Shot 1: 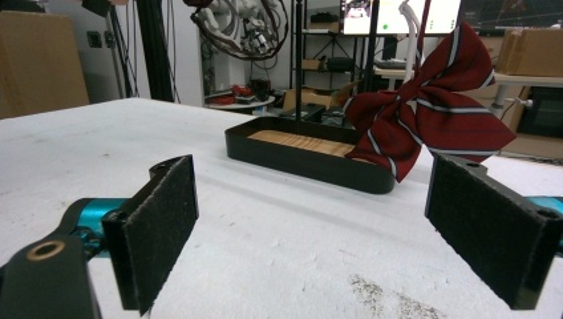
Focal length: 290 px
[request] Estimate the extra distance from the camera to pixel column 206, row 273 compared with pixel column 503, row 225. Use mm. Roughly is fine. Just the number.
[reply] 110
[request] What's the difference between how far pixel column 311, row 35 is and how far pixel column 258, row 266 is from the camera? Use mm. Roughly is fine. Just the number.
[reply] 2973
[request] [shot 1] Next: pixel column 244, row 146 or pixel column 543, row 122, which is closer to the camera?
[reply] pixel column 244, row 146
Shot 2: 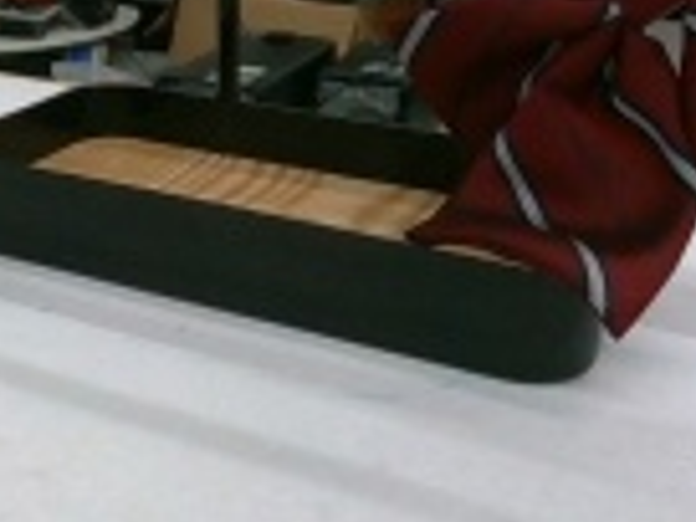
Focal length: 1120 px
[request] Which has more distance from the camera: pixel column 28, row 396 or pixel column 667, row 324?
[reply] pixel column 667, row 324
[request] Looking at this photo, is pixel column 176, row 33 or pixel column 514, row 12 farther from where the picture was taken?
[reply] pixel column 176, row 33
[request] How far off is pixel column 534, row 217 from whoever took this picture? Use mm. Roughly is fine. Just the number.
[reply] 290
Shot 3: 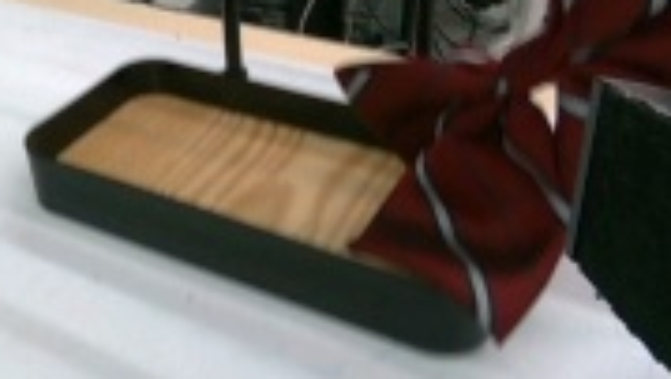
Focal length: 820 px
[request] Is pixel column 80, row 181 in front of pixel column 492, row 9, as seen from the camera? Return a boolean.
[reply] True
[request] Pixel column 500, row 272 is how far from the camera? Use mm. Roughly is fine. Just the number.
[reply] 276
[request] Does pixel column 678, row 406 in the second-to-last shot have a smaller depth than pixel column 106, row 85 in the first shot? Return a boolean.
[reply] True
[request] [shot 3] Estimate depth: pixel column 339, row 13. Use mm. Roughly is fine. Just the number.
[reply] 1803
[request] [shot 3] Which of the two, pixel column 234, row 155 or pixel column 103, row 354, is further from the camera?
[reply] pixel column 234, row 155
